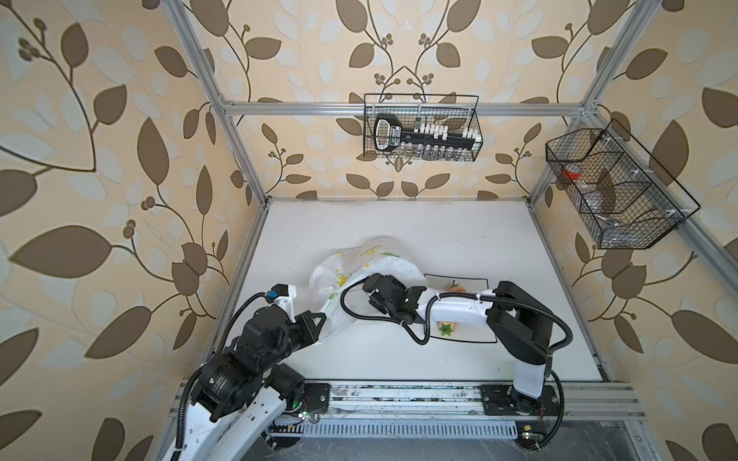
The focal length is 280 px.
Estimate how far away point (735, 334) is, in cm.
55.0
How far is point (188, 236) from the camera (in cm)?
80.7
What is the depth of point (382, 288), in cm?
67.9
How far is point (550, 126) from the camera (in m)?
1.00
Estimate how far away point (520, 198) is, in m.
1.25
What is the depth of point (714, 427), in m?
0.59
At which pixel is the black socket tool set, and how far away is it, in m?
(389, 135), 0.863 m
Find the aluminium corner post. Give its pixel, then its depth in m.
(543, 182), 1.172 m
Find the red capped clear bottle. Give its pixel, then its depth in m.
(573, 171), 0.895 m
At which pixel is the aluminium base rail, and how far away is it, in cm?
(350, 411), 74.0 cm
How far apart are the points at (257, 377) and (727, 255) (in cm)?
90.6
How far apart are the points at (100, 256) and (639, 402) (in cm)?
132.3
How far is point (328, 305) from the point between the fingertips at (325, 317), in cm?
2.8
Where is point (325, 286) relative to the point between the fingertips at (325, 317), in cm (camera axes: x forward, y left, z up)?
10.3, 1.9, 5.4
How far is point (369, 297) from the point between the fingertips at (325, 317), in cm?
12.0
